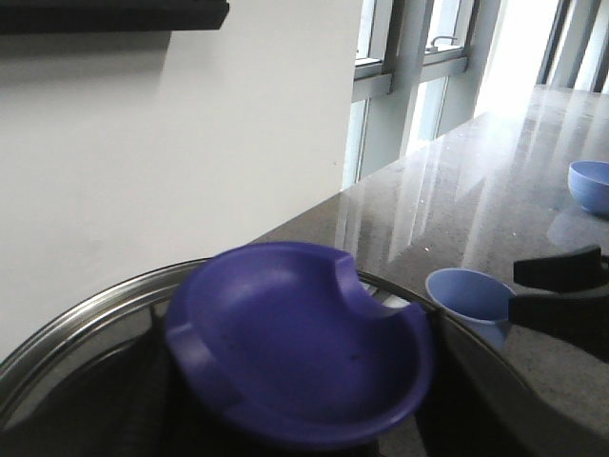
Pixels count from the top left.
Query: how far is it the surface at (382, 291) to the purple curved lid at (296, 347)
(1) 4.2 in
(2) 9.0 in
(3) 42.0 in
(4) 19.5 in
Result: 1
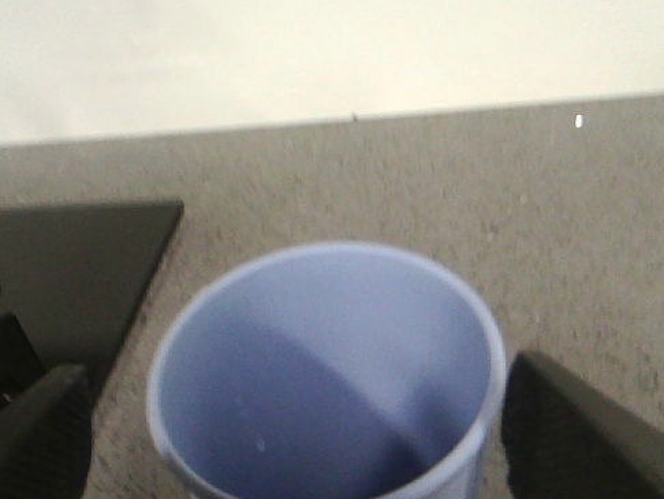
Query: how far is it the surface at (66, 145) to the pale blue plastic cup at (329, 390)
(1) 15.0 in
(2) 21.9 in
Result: 1
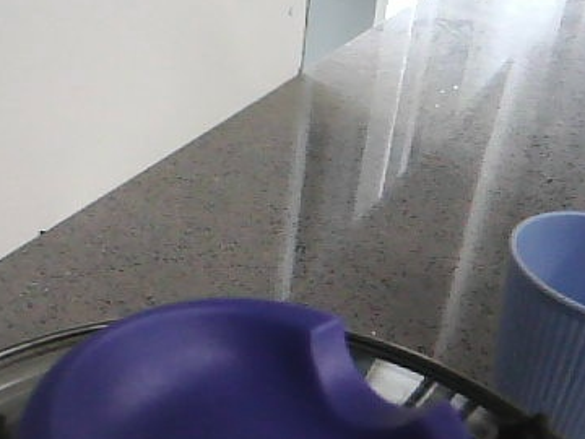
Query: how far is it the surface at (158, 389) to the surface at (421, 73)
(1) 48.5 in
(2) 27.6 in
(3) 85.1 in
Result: 2
